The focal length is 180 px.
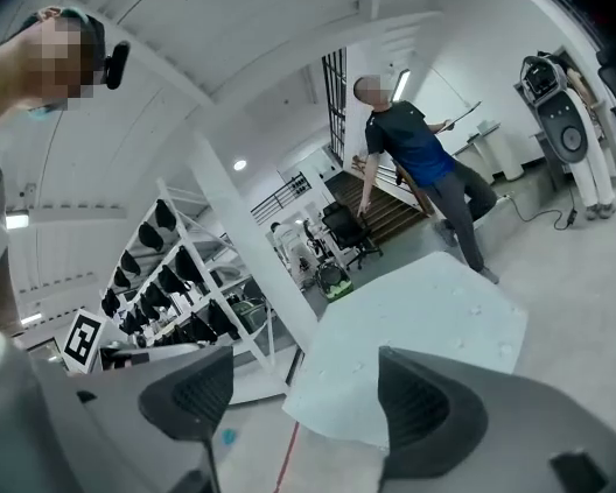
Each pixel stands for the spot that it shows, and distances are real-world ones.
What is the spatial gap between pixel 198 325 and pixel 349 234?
8.148ft

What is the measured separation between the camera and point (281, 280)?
1.56 m

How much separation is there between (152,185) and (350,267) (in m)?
3.09

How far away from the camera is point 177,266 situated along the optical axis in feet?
3.23

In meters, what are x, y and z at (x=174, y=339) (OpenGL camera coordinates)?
(-1.065, -0.722, -1.082)

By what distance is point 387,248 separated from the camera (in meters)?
2.64

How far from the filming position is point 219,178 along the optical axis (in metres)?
1.58

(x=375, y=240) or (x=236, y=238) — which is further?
(x=375, y=240)

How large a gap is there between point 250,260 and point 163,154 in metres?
1.72

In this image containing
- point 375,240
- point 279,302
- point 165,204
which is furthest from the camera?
point 375,240

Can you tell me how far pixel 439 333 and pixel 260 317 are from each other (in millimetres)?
1308

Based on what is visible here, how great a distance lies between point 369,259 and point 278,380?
7.111 ft

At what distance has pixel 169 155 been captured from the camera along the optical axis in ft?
5.38

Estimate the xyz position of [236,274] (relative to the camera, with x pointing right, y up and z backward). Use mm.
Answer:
(-623, -237, -1452)

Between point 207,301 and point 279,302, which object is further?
point 279,302

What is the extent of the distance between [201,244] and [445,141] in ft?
14.64

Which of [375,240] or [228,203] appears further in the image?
[375,240]

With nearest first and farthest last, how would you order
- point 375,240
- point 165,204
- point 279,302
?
point 165,204
point 279,302
point 375,240

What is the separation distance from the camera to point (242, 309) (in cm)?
126.7

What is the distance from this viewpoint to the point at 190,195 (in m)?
1.39

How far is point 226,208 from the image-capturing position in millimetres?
1527

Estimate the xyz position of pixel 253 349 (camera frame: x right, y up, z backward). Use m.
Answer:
(-0.364, -0.686, -1.040)

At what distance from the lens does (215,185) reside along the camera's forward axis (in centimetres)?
153.8
